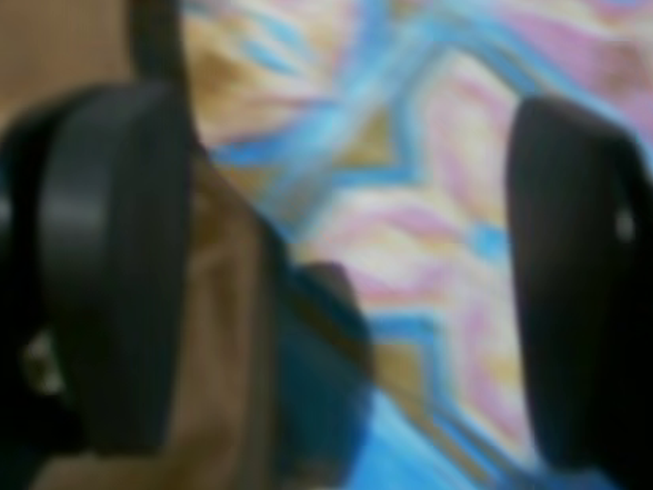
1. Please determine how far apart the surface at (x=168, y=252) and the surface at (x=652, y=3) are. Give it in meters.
0.158 meters
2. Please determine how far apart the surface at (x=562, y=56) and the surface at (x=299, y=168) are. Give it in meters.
0.069 meters
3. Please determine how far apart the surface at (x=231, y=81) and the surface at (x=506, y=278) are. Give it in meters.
0.075 meters
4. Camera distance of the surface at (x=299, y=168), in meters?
0.191 meters
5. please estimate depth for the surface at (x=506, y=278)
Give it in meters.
0.191 meters
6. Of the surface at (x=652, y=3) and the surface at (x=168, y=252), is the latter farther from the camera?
No
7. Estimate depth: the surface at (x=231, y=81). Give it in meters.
0.194 meters
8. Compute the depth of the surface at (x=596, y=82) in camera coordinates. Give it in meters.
0.203 meters
